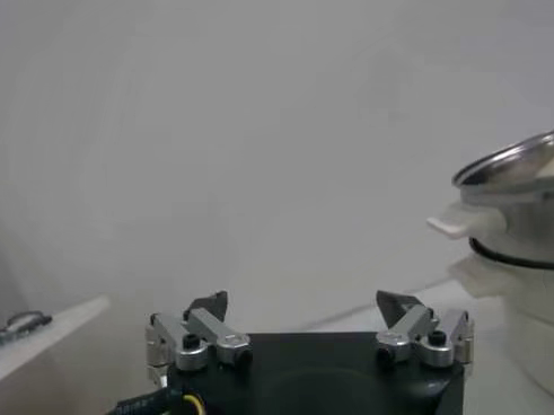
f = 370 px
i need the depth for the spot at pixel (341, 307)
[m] Approx. 0.701 metres.
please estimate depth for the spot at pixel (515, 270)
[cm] Approx. 31.4 centimetres.
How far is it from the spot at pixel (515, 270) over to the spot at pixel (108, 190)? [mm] Approx. 652 millimetres.
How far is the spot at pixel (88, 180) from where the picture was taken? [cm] Approx. 69.7 centimetres.
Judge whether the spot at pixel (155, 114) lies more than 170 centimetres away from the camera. No.
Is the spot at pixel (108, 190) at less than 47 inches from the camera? Yes.
